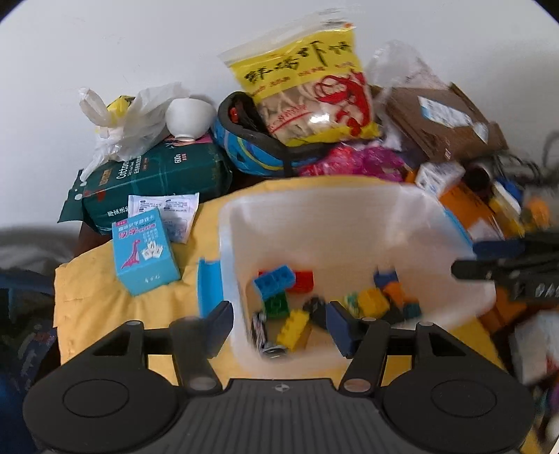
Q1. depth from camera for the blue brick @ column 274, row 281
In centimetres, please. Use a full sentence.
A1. The camera sees the blue brick @ column 274, row 281 at a depth of 32 cm.

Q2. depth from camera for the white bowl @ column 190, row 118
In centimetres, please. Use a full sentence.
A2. The camera sees the white bowl @ column 190, row 118 at a depth of 41 cm.

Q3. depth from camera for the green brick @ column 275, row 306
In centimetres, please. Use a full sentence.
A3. The camera sees the green brick @ column 275, row 306 at a depth of 32 cm.

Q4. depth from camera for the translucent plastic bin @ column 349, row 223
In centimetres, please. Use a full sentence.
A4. The camera sees the translucent plastic bin @ column 349, row 223 at a depth of 33 cm.

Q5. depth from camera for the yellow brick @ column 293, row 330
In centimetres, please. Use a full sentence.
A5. The camera sees the yellow brick @ column 293, row 330 at a depth of 30 cm.

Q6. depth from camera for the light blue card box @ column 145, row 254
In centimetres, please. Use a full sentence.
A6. The camera sees the light blue card box @ column 145, row 254 at a depth of 31 cm.

